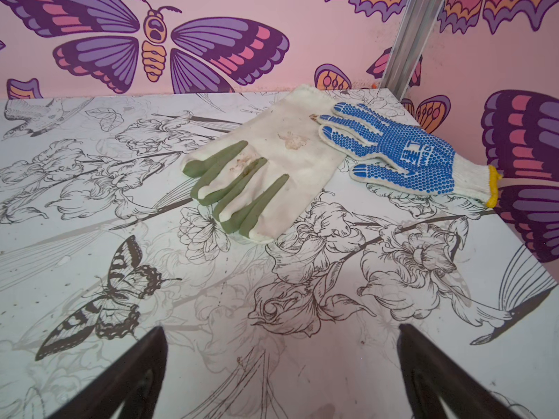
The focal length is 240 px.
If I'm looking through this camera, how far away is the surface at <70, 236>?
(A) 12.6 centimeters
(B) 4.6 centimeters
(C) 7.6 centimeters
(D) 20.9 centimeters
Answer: D
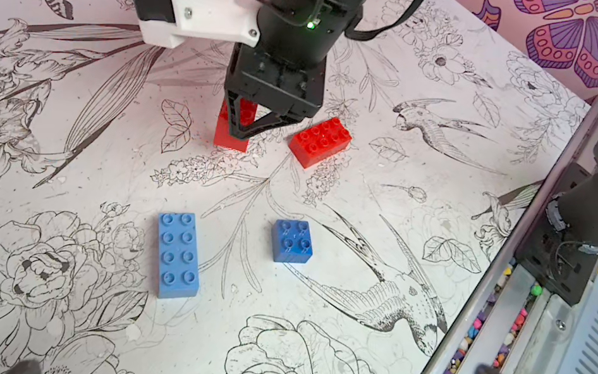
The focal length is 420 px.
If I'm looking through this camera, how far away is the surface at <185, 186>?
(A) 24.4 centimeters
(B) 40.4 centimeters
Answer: B
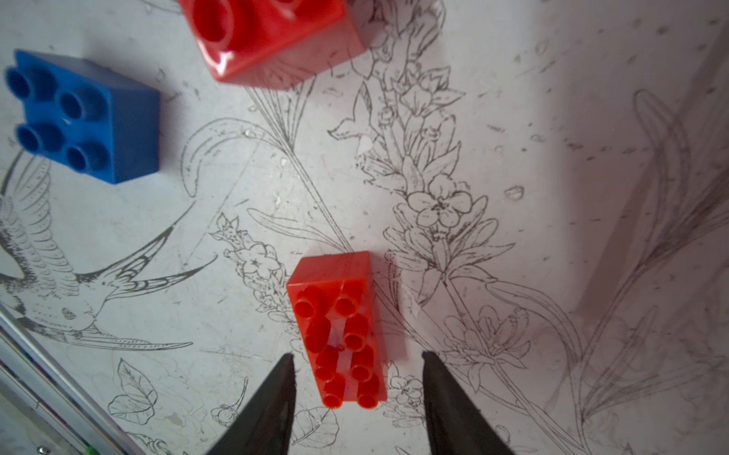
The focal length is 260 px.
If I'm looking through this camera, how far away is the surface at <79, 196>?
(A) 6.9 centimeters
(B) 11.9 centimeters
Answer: B
